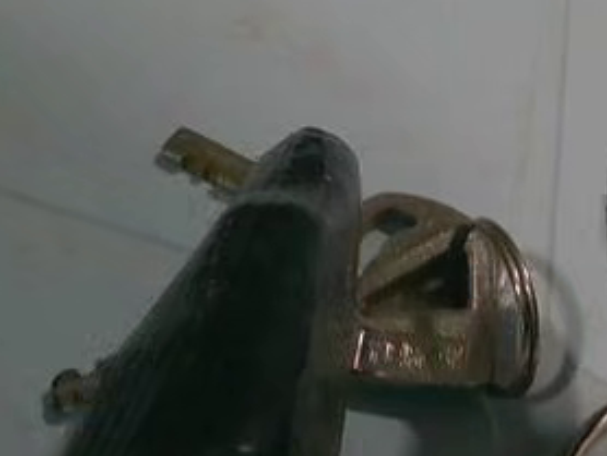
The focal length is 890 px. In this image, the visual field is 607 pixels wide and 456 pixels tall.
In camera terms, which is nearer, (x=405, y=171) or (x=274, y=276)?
(x=274, y=276)

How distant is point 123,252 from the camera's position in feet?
0.436

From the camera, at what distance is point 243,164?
13.8cm

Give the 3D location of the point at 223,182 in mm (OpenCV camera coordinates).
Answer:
(-12, -7, 137)

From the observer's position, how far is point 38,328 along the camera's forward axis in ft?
0.416

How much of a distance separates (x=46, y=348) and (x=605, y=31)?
10.5 centimetres

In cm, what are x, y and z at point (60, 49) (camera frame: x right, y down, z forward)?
(-4.2, -3.2, 16.1)

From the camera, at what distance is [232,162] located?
0.453 ft

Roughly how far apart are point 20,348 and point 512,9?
0.098m

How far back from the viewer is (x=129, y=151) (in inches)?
5.68

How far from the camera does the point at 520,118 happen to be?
5.56 inches

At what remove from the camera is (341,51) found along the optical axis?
0.154 m

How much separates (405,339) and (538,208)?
0.031 meters

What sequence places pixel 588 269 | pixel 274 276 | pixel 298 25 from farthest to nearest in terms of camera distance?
pixel 298 25 > pixel 588 269 > pixel 274 276

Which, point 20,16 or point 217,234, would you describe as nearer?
point 217,234

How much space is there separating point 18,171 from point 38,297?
0.080 ft

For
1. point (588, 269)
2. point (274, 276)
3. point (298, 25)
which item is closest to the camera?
point (274, 276)

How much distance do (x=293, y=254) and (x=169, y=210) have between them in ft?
0.201

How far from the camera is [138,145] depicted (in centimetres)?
14.5

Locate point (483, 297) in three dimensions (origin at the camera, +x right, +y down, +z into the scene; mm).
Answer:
(24, 9, 117)

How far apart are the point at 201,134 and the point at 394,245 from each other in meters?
0.040

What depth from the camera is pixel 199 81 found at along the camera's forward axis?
153 mm
